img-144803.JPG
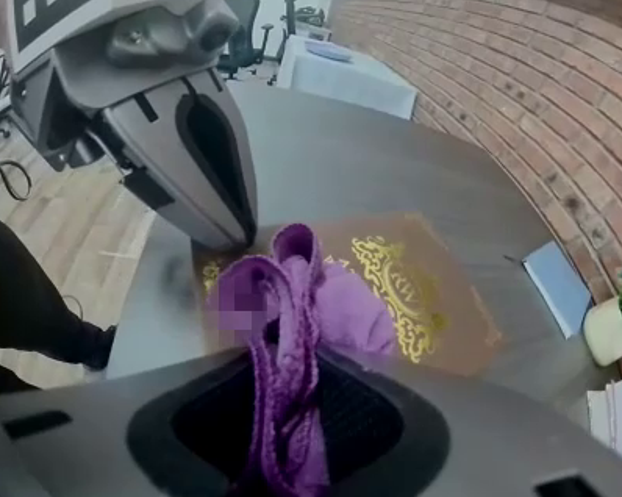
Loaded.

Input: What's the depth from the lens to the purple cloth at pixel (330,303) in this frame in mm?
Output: 118 millimetres
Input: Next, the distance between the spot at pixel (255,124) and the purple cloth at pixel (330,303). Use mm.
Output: 338 millimetres
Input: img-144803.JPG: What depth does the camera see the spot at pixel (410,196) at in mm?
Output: 335 millimetres
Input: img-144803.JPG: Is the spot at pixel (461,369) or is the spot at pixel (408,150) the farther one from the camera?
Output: the spot at pixel (408,150)
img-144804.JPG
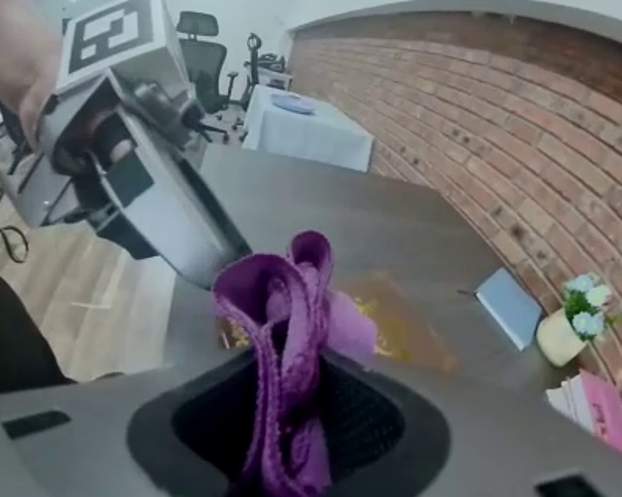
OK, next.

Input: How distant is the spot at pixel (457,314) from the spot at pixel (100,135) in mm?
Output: 484 millimetres
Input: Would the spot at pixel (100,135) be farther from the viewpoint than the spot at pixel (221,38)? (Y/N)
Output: N
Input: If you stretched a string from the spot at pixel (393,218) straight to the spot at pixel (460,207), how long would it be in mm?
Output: 385 millimetres
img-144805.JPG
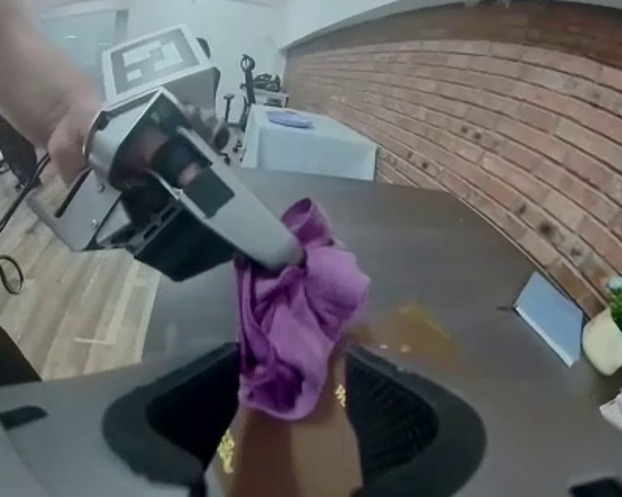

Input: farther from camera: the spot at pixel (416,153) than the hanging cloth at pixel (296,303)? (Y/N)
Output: Y
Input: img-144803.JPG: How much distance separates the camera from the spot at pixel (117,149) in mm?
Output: 79 millimetres
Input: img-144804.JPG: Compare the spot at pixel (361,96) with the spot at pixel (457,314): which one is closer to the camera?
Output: the spot at pixel (457,314)
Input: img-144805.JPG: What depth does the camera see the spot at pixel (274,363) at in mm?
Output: 113 millimetres
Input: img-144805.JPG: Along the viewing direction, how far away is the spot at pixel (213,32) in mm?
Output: 2455 millimetres
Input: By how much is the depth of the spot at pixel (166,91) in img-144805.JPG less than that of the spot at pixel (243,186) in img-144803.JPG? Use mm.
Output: 47 millimetres
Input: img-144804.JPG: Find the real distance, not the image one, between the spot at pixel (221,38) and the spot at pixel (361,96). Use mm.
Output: 2942 millimetres
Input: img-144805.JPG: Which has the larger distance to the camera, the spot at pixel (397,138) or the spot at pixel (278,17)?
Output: the spot at pixel (278,17)
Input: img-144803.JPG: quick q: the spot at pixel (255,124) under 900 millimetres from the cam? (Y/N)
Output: Y
